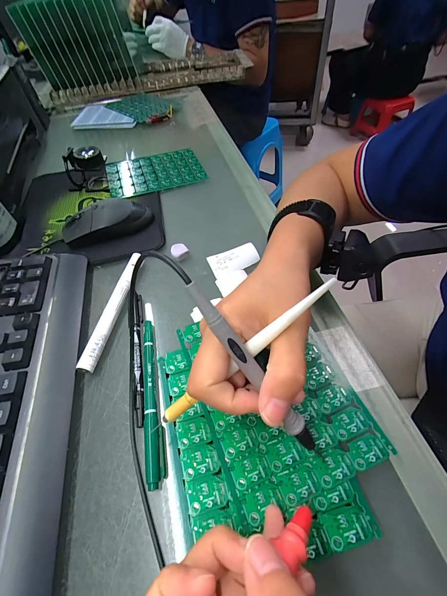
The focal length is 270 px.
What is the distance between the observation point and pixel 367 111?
1.873 metres

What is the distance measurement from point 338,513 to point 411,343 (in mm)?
372

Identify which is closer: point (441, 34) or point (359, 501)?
point (359, 501)

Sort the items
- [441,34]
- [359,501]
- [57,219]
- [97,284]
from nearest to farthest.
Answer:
[359,501]
[97,284]
[57,219]
[441,34]

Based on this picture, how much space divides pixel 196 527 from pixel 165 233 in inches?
12.11

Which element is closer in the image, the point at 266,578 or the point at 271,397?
the point at 266,578

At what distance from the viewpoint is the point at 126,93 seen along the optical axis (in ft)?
2.267

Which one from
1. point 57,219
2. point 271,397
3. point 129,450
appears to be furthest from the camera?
point 57,219

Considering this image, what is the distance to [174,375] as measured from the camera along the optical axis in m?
0.230

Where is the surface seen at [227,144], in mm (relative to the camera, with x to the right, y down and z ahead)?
(7, -275, 491)

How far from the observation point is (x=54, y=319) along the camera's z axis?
0.882 ft

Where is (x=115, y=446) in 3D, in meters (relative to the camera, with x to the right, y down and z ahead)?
(-0.085, 0.116, 0.215)

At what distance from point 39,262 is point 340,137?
2.220 m

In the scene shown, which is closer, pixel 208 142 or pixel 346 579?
pixel 346 579

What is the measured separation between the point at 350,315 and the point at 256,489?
14.94 inches

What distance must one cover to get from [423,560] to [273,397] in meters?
0.144

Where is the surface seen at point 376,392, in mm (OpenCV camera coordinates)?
(128, 79, 229)

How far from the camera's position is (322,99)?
79.11 inches

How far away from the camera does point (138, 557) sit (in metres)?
0.175

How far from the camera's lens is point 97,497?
19.6 centimetres

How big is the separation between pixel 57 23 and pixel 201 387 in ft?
2.713

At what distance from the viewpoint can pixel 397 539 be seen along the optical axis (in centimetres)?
17.4

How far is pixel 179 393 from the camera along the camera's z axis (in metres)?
0.219
